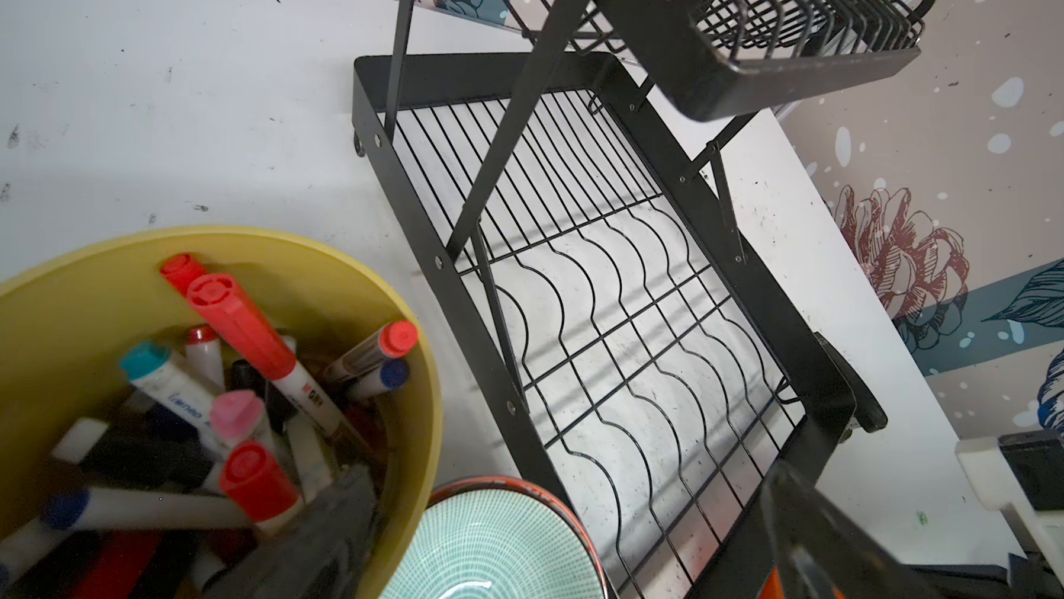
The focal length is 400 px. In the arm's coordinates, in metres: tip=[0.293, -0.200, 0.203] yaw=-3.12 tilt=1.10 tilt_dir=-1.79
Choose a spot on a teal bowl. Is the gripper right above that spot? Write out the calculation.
Teal bowl: at (492, 559)
Going straight down, the gripper lands at: (453, 510)
Offset right in the picture ≈ 0.028 m
Offset up in the picture ≈ -0.019 m
Picture right, in the arm's axes = (cos(yaw), sin(yaw)) = (cos(-3.12), sin(-3.12)) = (-1.000, -0.022)
Picture up, in the arm's axes = (-sin(yaw), cos(yaw)) = (0.022, -1.000)
Move = offset right × picture right + offset up × picture up = 0.028 × (-1.000, -0.022) + (-0.019) × (0.022, -1.000) = (-0.028, 0.018) m
Target = tip + move = (0.293, -0.200) + (-0.028, 0.018) = (0.265, -0.182) m
Distance to move = √((-0.028)² + 0.018²) = 0.033 m
Lined up (within 0.02 m)? 0.033 ≥ 0.02, so no
